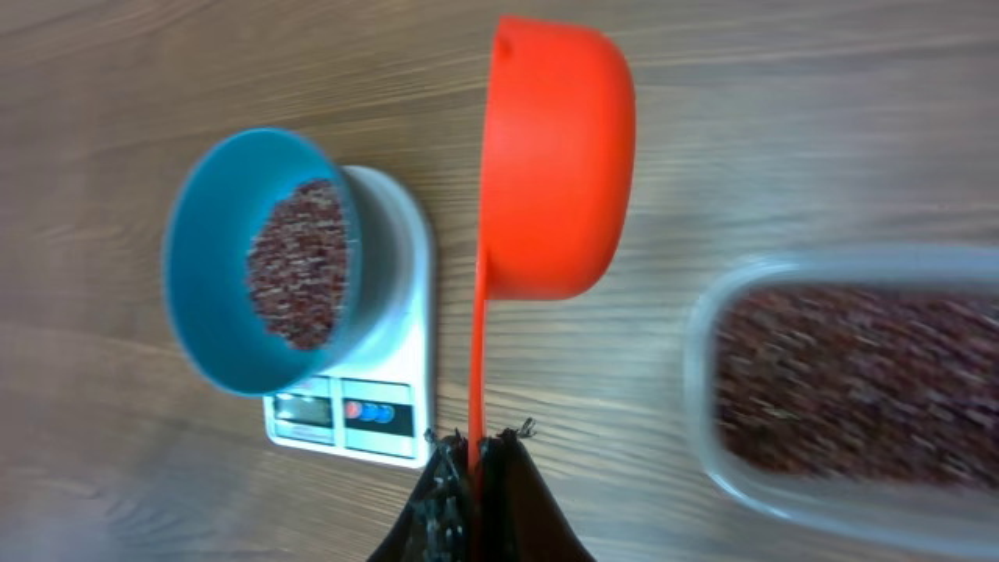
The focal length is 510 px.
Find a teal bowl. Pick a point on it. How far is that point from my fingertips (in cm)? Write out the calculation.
Where the fingertips would meet: pixel (494, 464), depth ≈ 9.5 cm
Teal bowl: pixel (266, 161), depth ≈ 34.5 cm
Forward = object depth − fingertip depth = 34.5 − 9.5 = 25.0 cm
Right of the fingertips ≈ -15.7 cm
Down from the fingertips ≈ -11.5 cm
Total distance = √(forward² + right² + down²) = √(25.0² + (-15.7)² + (-11.5)²) = 31.7 cm
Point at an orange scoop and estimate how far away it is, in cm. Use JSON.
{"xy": [559, 103], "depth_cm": 9.4}
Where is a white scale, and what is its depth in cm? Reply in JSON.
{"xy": [355, 414], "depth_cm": 37.8}
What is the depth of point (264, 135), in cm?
31.4
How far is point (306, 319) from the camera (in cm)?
35.8
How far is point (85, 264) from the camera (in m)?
0.56
